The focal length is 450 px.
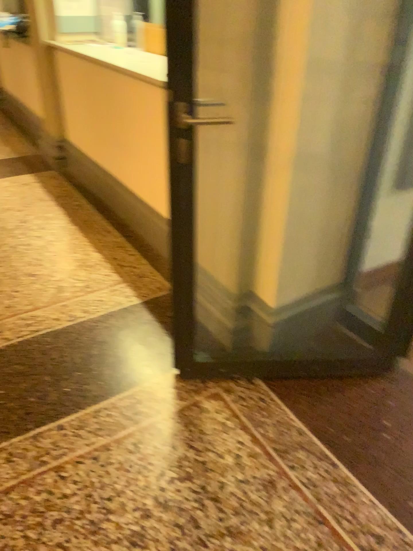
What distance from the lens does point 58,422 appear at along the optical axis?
167cm

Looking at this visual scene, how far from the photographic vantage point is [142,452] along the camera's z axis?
157cm

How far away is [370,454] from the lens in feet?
5.19

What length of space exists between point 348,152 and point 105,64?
5.88 ft

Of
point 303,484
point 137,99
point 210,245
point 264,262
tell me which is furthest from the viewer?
point 137,99

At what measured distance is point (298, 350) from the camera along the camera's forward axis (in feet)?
6.19

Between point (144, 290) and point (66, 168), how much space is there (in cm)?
203

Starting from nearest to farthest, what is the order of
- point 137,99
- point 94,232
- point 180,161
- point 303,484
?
point 180,161
point 303,484
point 137,99
point 94,232

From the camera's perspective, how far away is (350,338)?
79.6 inches

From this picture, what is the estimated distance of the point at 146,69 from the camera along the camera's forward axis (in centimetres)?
255

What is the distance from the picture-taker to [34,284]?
2438 mm

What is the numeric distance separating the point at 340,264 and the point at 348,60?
2.87ft

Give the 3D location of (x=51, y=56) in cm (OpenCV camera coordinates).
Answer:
(-125, -174, 370)

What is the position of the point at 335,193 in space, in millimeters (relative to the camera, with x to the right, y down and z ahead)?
(522, -304, 1823)

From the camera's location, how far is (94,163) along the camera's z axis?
3506mm

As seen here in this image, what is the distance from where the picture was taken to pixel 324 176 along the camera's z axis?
174 centimetres

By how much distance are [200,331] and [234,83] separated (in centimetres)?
101

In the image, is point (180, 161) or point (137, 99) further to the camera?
point (137, 99)

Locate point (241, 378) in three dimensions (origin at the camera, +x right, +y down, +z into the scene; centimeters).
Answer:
(14, 45, 185)

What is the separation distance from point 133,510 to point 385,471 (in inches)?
33.0

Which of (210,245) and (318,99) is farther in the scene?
(210,245)

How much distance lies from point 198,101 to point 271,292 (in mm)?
886
